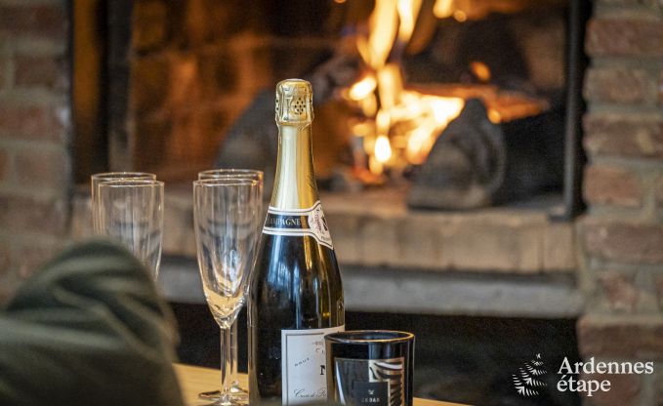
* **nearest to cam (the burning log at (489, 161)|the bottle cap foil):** bottle cap foil
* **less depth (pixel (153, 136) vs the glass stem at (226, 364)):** glass stem at (226, 364)
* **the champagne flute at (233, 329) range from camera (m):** 1.55
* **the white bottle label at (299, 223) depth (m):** 1.51
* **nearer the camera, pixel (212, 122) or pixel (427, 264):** pixel (427, 264)
